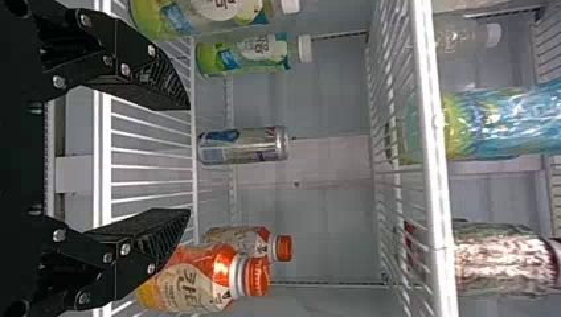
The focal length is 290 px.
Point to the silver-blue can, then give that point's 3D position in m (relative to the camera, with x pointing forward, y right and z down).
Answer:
[244, 145], at (0.415, -0.059, -0.016)

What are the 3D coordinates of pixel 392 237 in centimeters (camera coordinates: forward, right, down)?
(43.5, 16.3, 12.2)

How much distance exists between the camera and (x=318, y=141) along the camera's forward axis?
1.830ft

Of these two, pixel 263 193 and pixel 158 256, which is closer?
pixel 158 256

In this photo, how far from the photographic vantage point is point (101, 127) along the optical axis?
10.31 inches

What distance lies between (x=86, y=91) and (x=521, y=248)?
0.846m

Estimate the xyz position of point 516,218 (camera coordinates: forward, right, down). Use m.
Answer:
(0.503, 0.409, 0.109)

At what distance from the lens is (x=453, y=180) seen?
52.6 centimetres

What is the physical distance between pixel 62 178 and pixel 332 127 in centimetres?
63.3

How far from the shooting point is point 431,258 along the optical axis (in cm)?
20.2

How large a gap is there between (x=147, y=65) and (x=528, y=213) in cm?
62.8

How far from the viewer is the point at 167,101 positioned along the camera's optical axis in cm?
16.1

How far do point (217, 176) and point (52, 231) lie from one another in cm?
47.4

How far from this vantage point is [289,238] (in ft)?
1.402

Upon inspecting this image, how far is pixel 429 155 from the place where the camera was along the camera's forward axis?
204mm

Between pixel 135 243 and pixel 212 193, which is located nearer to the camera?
pixel 135 243

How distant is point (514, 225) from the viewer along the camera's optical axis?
0.259 m

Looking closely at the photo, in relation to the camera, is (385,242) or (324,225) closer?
(385,242)
